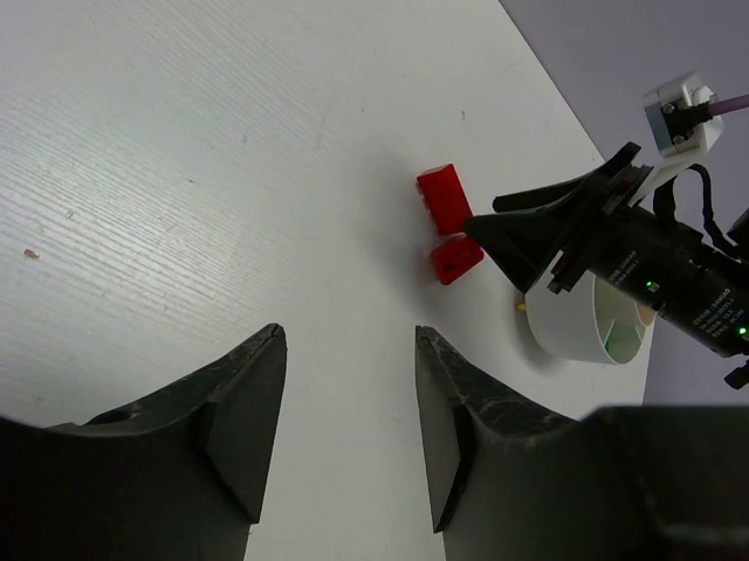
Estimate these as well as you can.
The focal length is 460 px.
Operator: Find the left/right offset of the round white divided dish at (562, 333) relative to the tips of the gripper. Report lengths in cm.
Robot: 21.7 to the right
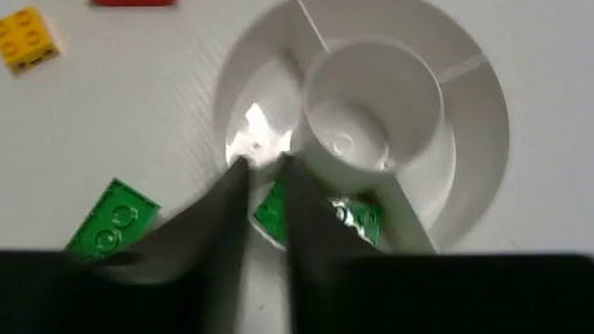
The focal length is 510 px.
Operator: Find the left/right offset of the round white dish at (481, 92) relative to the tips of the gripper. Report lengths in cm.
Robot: 11.1 to the right
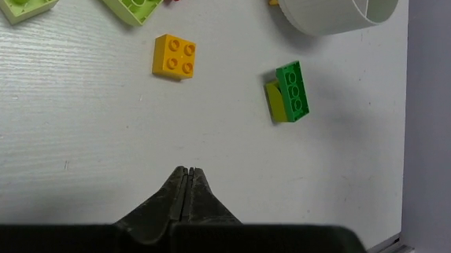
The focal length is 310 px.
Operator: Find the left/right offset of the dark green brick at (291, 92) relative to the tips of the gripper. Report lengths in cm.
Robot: 10.7 to the right
